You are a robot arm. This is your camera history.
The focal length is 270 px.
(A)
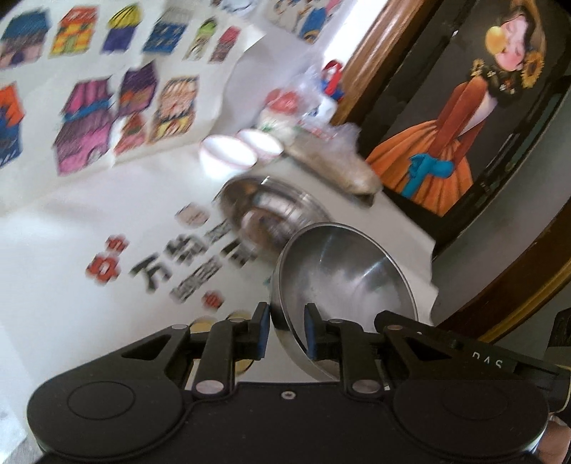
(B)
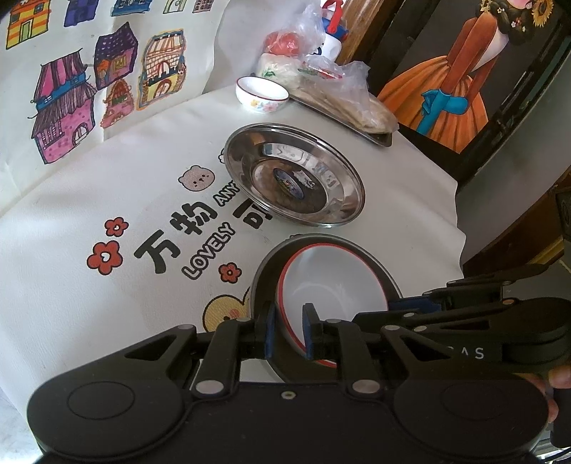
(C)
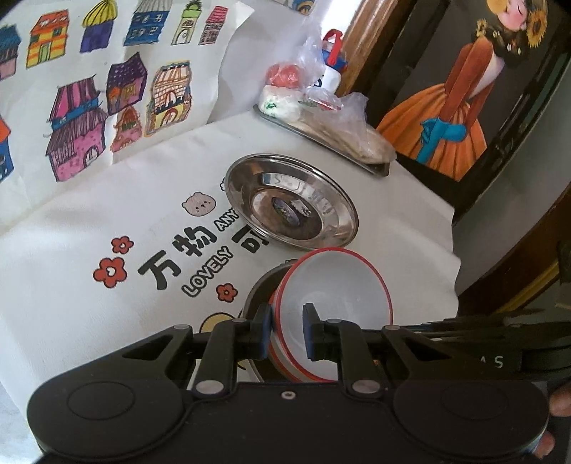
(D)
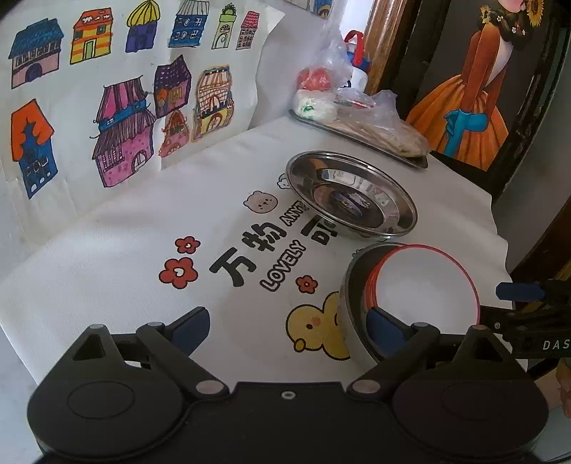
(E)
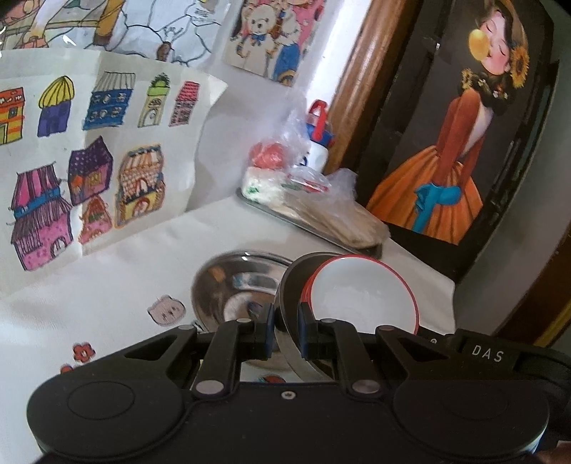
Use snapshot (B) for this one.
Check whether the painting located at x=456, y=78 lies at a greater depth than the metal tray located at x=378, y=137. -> Yes.
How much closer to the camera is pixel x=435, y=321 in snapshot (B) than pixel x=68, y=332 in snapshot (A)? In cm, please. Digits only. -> 2.2
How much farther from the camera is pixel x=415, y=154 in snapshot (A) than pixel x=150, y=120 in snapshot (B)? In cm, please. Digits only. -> 65.5
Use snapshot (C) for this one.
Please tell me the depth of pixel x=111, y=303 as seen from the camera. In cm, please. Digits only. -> 18.1
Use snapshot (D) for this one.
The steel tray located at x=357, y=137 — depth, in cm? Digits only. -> 48.2
